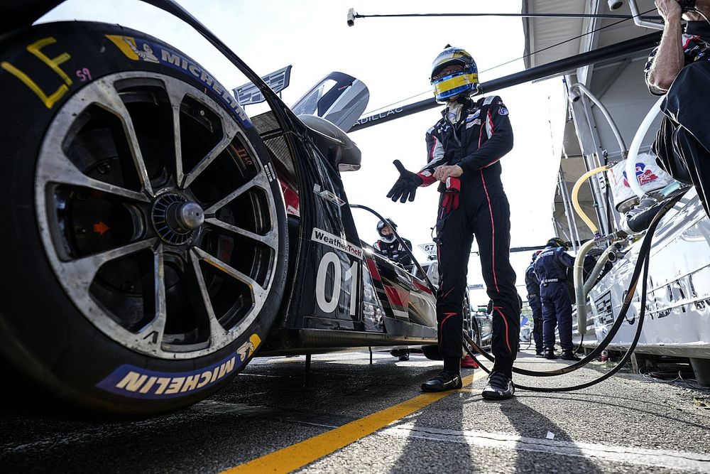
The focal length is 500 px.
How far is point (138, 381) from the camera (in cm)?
118.3
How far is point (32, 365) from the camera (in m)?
1.049
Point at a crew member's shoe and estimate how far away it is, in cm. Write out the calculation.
Position in the image: (443, 381)
Edge pixels: (422, 387), (460, 378)
Size in the image = sqrt((460 - 422)^2 + (387 - 378)^2) = 39 px
Actual size: about 19.1 cm
Depth = focal length * actual size / size in the image = 500 * 19.1 / 39 = 244.9 cm
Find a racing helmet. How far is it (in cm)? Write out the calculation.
Position in the image: (455, 78)
Edge pixels: (446, 101), (461, 48)
Size in the image = sqrt((461 - 446)^2 + (101 - 48)^2) = 55 px
Actual size: about 30.7 cm
Depth = focal length * actual size / size in the image = 500 * 30.7 / 55 = 279.1 cm
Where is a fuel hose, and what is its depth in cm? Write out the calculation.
Position in the image: (615, 327)
Edge pixels: (532, 389), (681, 195)
Size in the image = sqrt((681 - 532)^2 + (389 - 195)^2) = 245 px
Actual size: about 118.7 cm
Depth = focal length * actual size / size in the image = 500 * 118.7 / 245 = 242.2 cm
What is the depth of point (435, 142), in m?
2.877
